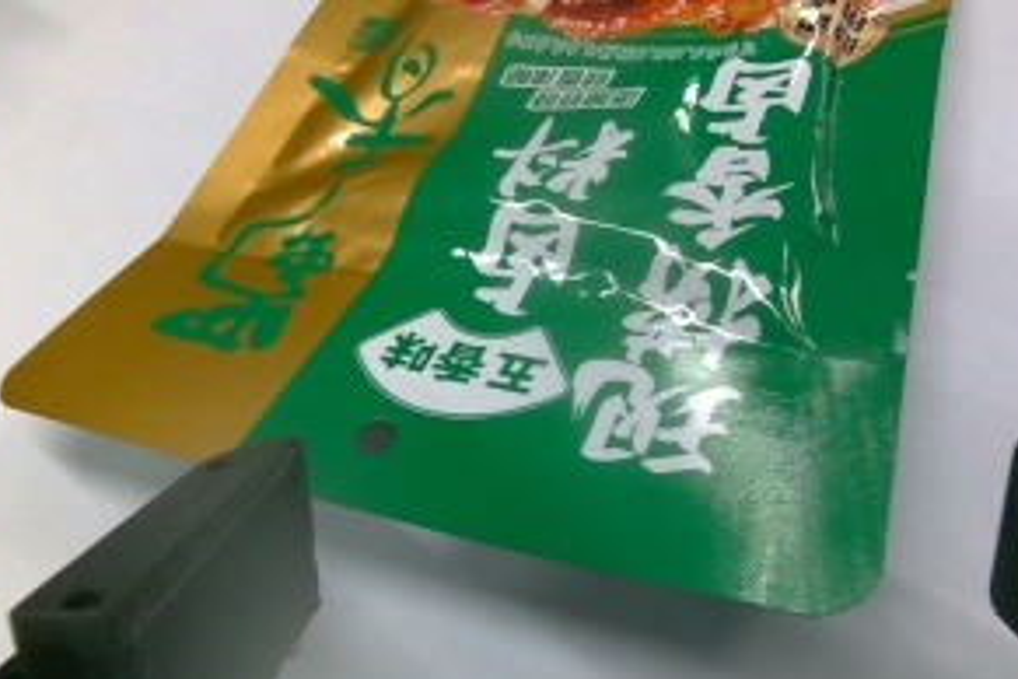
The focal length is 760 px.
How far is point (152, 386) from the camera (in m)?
0.15
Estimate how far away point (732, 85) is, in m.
0.17
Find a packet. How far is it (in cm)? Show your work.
Position in the image: (526, 271)
Edge pixels: (171, 227), (907, 313)
Size in the image = √((907 - 171)² + (313 - 227)²) = 741 px
Physical size ≈ 16.1 cm
Distance from the camera = focal length × physical size / size in the image = 760 × 16.1 / 741 = 16.5 cm
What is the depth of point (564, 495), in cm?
13.1
